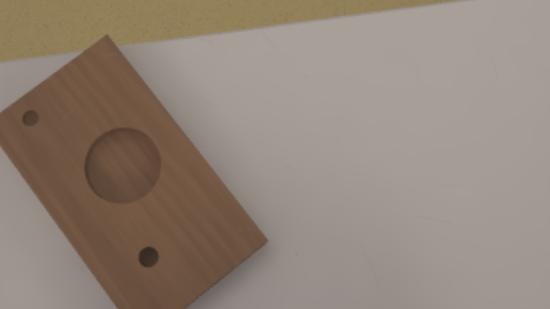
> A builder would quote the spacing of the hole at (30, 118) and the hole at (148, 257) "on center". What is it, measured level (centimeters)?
~10.7 cm
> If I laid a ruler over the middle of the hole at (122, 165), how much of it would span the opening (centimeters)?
~4.4 cm
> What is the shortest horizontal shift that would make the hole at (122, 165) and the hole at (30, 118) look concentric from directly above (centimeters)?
~6.1 cm
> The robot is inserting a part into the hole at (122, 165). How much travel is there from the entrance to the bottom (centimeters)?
~1.1 cm
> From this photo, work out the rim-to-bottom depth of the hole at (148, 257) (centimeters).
~1.5 cm
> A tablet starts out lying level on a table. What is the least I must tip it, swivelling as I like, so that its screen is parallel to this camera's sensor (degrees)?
~9 degrees
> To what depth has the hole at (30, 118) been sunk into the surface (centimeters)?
~0.5 cm
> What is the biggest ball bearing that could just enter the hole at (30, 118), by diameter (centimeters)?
~1.0 cm
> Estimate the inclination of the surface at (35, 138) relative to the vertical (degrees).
~90 degrees
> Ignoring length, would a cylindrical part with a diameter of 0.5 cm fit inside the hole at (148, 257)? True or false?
True
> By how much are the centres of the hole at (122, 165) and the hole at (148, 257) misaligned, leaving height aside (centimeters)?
~5.4 cm
